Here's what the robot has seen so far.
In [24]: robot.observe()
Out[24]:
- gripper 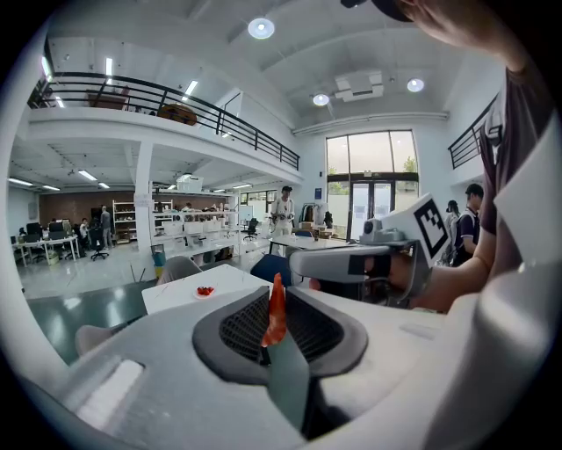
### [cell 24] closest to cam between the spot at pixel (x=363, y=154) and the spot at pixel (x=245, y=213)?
The spot at pixel (x=363, y=154).

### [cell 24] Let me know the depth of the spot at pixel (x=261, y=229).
Approximately 6.86 meters.

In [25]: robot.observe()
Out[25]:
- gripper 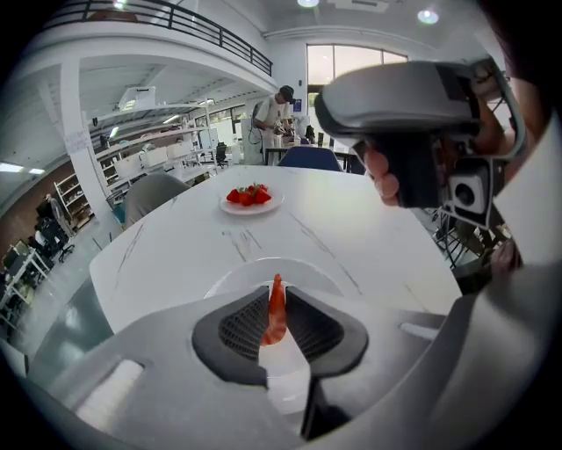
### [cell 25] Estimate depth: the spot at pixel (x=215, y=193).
Approximately 0.37 meters.

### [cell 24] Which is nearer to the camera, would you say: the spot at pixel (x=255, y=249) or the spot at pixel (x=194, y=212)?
The spot at pixel (x=194, y=212).

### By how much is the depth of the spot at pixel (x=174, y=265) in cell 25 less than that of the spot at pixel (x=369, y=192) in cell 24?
4.26 meters.

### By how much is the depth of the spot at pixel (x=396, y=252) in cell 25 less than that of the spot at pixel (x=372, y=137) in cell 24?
3.95 meters.

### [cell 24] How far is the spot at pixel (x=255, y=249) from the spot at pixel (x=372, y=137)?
Approximately 6.28 meters.

